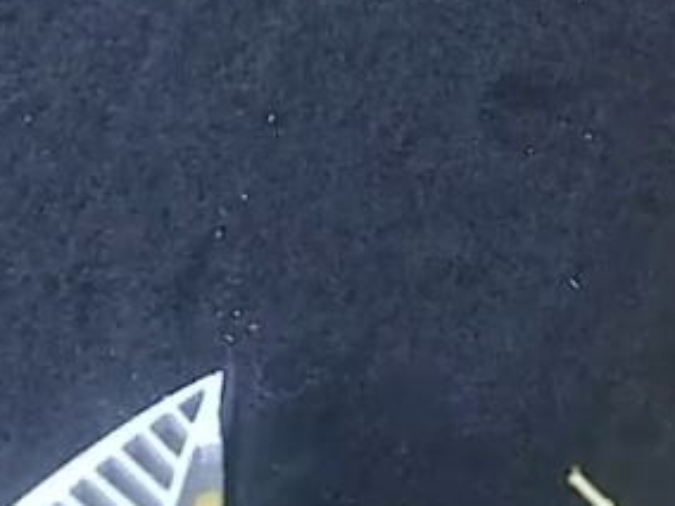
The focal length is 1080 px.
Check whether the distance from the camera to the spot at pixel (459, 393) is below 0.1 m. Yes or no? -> No
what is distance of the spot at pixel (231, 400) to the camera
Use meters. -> 0.154 m
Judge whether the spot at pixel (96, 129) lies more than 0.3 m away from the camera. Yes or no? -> No
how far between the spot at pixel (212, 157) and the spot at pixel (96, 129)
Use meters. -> 0.018 m
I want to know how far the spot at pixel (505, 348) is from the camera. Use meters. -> 0.161 m
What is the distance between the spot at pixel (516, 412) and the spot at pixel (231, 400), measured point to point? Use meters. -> 0.042 m
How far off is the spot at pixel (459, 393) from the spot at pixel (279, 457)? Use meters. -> 0.028 m
